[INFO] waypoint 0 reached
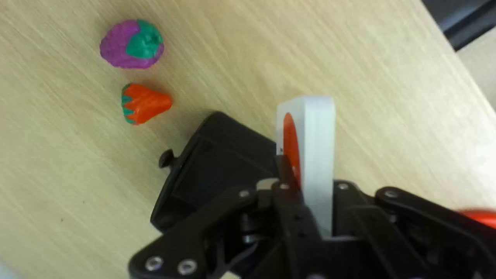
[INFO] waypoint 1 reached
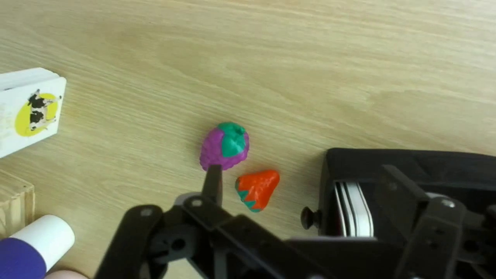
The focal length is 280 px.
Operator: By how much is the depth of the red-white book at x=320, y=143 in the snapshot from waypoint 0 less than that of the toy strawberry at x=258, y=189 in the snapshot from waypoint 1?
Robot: 19.2 cm.
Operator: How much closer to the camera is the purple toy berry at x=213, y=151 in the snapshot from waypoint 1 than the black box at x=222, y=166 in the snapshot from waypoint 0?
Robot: 5.0 cm.
